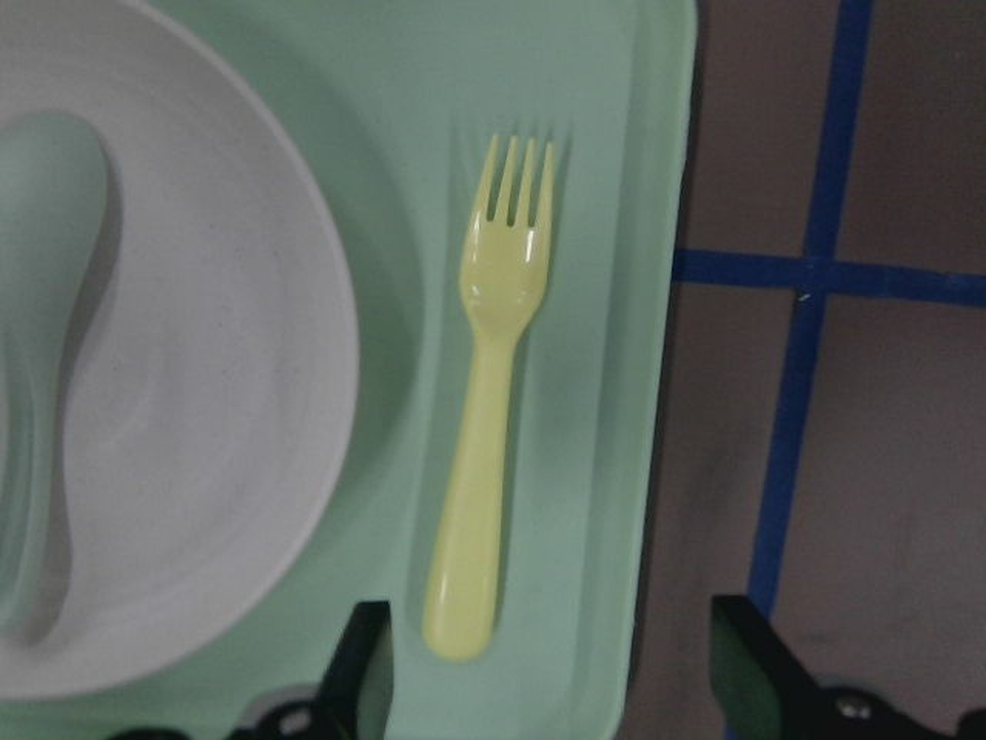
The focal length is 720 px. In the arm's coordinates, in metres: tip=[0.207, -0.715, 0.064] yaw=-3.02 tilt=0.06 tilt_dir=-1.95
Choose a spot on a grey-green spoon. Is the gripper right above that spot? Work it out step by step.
Grey-green spoon: at (53, 162)
Spot straight below the gripper: (531, 546)
Error right in the image ≈ -0.133 m
Error up in the image ≈ 0.118 m
Image right, in the arm's axes = (cos(yaw), sin(yaw)) = (cos(-3.02), sin(-3.02)) = (-0.993, -0.121)
Image up, in the arm's axes = (-sin(yaw), cos(yaw)) = (0.121, -0.993)
Move = error right × image right + error up × image up = -0.133 × (-0.993, -0.121) + 0.118 × (0.121, -0.993) = (0.146, -0.101) m
Goal = tip + move = (0.207, -0.715) + (0.146, -0.101) = (0.353, -0.816) m
Length of the move = √(0.146² + (-0.101)²) = 0.178 m
Lined up (within 0.02 m)? 0.178 ≥ 0.02, so no
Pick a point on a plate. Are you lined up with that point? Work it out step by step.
Plate: at (210, 389)
Spot straight below the gripper: (531, 546)
Error right in the image ≈ -0.096 m
Error up in the image ≈ 0.052 m
Image right, in the arm's axes = (cos(yaw), sin(yaw)) = (cos(-3.02), sin(-3.02)) = (-0.993, -0.121)
Image up, in the arm's axes = (-sin(yaw), cos(yaw)) = (0.121, -0.993)
Move = error right × image right + error up × image up = -0.096 × (-0.993, -0.121) + 0.052 × (0.121, -0.993) = (0.102, -0.040) m
Goal = tip + move = (0.207, -0.715) + (0.102, -0.040) = (0.309, -0.755) m
Length of the move = √(0.102² + (-0.040)²) = 0.110 m
Lined up (within 0.02 m)? 0.110 ≥ 0.02, so no
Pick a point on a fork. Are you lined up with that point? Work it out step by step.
Fork: at (509, 235)
Spot straight below the gripper: (531, 546)
Error right in the image ≈ -0.005 m
Error up in the image ≈ 0.095 m
Image right, in the arm's axes = (cos(yaw), sin(yaw)) = (cos(-3.02), sin(-3.02)) = (-0.993, -0.121)
Image up, in the arm's axes = (-sin(yaw), cos(yaw)) = (0.121, -0.993)
Move = error right × image right + error up × image up = -0.005 × (-0.993, -0.121) + 0.095 × (0.121, -0.993) = (0.016, -0.094) m
Goal = tip + move = (0.207, -0.715) + (0.016, -0.094) = (0.223, -0.809) m
Length of the move = √(0.016² + (-0.094)²) = 0.095 m
Lined up (within 0.02 m)? 0.095 ≥ 0.02, so no
